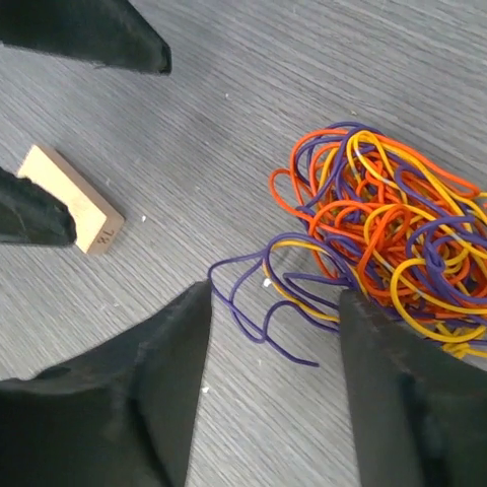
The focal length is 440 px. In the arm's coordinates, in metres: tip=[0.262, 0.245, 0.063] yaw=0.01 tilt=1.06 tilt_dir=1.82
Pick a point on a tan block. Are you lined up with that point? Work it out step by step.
Tan block: at (45, 167)
Spot straight below the gripper: (317, 296)
Error right in the image: about -0.158 m
Error up in the image: about 0.073 m
Image right, in the arm's axes = (cos(yaw), sin(yaw)) = (cos(0.01), sin(0.01)) = (1.000, 0.010)
Image up, in the arm's axes = (-sin(yaw), cos(yaw)) = (-0.010, 1.000)
Move = error right * image right + error up * image up = -0.158 * (1.000, 0.010) + 0.073 * (-0.010, 1.000) = (-0.159, 0.071) m
New position = tip + move = (0.262, 0.245) + (-0.159, 0.071) = (0.103, 0.316) m
Length of the move = sqrt((-0.159)^2 + 0.071^2) = 0.174 m
Lined up (within 0.02 m)? 0.174 >= 0.02, so no
